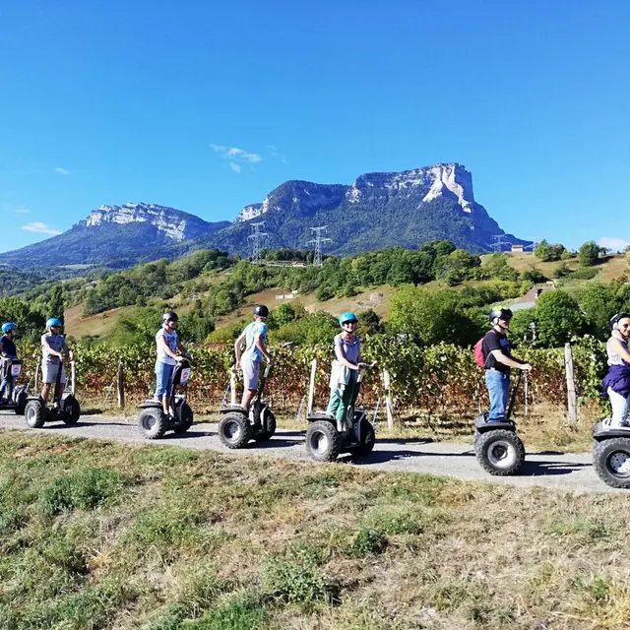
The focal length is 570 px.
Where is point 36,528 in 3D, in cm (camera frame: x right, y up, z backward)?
(-271, -207, -556)

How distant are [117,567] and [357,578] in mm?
2057

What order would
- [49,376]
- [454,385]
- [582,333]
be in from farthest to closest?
[582,333] > [454,385] > [49,376]

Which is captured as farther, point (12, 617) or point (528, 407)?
point (528, 407)

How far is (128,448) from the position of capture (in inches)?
307

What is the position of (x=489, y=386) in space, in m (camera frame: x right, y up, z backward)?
(1.94, -0.79, -6.32)

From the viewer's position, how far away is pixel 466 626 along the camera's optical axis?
3391 mm

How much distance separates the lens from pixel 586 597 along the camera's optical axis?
3.44 meters

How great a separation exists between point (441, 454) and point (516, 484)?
1887 mm

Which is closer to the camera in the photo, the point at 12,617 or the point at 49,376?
the point at 12,617

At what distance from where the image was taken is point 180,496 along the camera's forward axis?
575 cm

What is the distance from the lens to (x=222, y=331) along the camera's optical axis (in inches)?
3078

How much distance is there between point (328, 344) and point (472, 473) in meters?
8.16

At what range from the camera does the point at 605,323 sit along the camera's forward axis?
6594 centimetres

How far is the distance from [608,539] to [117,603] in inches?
141

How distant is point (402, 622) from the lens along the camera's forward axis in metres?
3.49

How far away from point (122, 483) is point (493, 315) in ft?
14.8

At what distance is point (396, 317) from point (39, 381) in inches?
2314

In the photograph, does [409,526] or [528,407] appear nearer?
[409,526]

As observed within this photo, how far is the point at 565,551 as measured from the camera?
398 centimetres

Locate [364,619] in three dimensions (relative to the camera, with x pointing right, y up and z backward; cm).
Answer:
(31, -188, -352)

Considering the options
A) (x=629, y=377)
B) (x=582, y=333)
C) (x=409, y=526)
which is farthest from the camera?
(x=582, y=333)

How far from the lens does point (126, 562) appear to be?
15.6ft
